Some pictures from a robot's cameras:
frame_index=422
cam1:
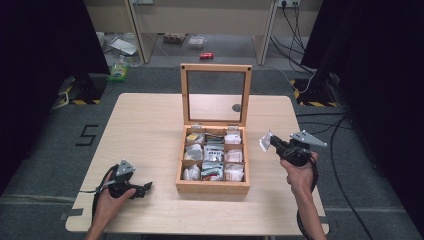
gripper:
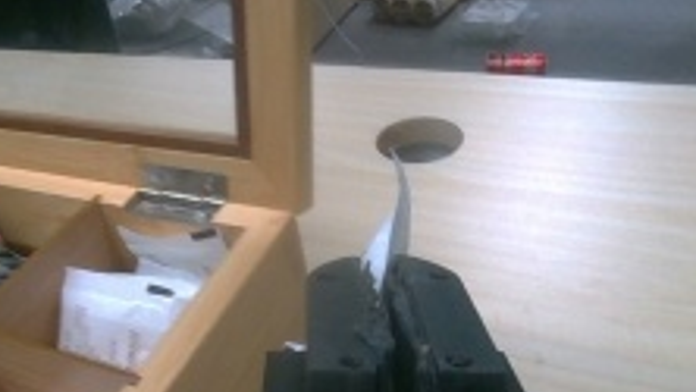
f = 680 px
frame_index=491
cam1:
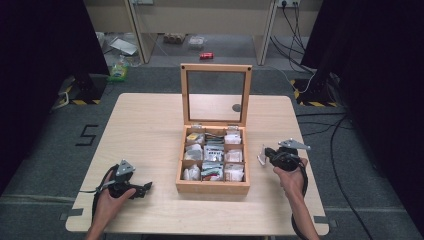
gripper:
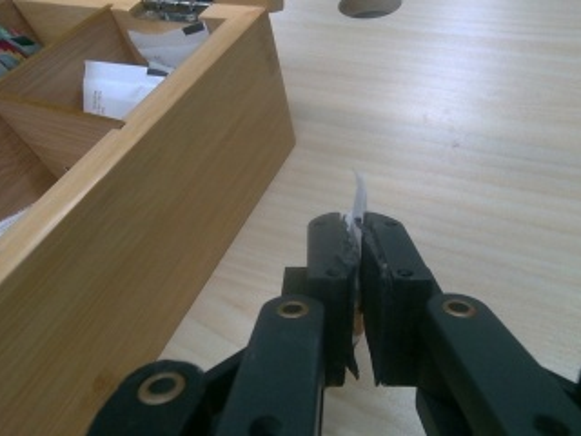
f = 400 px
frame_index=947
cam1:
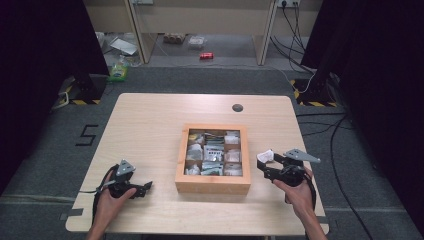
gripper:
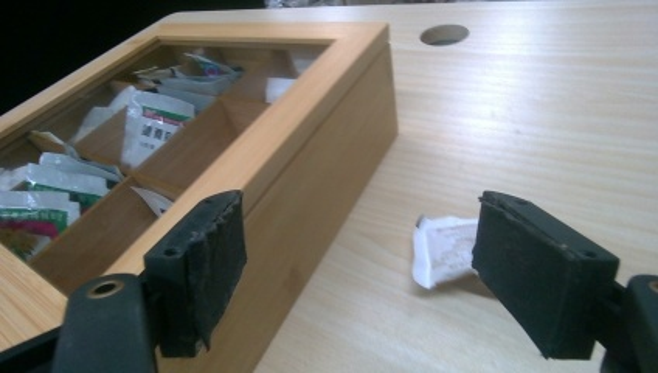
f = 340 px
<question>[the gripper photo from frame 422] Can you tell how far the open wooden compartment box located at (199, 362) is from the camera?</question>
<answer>around 7.5 inches</answer>
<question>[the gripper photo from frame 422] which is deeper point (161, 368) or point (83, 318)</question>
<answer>point (83, 318)</answer>
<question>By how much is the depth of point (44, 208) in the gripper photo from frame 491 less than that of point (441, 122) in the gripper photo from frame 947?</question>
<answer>6.1 inches</answer>
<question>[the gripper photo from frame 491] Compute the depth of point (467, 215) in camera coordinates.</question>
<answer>around 6.8 inches</answer>
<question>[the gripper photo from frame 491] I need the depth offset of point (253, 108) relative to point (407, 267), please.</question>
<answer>around 3.8 inches</answer>
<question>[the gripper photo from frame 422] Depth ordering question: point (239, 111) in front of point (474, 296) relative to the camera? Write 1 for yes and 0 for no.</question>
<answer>1</answer>
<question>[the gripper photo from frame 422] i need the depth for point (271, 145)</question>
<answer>around 9.1 inches</answer>
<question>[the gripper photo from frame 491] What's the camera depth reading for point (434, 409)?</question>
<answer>around 2.6 inches</answer>
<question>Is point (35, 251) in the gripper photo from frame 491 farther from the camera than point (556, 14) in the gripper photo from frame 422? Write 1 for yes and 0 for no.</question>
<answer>0</answer>
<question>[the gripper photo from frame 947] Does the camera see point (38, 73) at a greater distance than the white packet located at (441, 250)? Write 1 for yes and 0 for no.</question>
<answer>1</answer>
